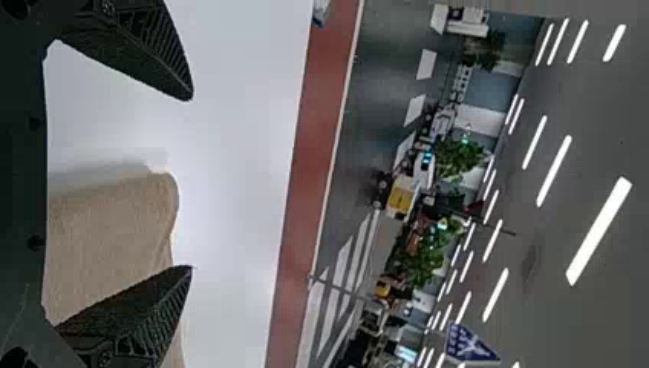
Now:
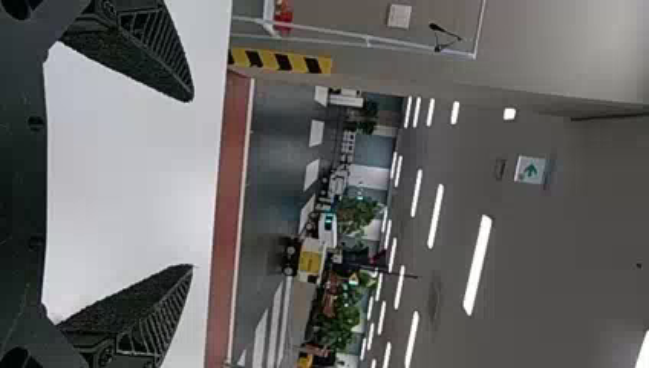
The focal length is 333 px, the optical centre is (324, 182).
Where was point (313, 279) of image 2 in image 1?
[400, 217]
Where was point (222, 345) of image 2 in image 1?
[307, 258]
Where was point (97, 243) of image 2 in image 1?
[168, 120]
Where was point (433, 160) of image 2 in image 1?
[566, 106]
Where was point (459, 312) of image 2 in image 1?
[560, 279]
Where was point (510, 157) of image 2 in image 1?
out of view
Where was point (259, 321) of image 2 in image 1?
[343, 245]
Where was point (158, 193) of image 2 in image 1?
[235, 82]
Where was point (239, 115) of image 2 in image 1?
[345, 37]
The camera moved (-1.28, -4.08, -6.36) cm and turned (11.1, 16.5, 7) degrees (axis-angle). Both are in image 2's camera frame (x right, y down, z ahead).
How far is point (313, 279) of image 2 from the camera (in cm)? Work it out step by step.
In image 1: (400, 217)
Lens distortion: small
With the camera's turn undone = (400, 217) rotated by (-11.1, -16.5, -7) degrees = (311, 279)
Shift in x = 311 - 313 = -2 px, too small to triangulate
Depth by eye ~ 573.0 cm
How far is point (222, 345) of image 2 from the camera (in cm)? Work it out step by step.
In image 1: (307, 258)
Lens distortion: small
With the camera's turn undone = (307, 258) rotated by (-11.1, -16.5, -7) degrees = (217, 345)
Shift in x = 217 - 222 = -5 px, too small to triangulate
Depth by eye ~ 339.2 cm
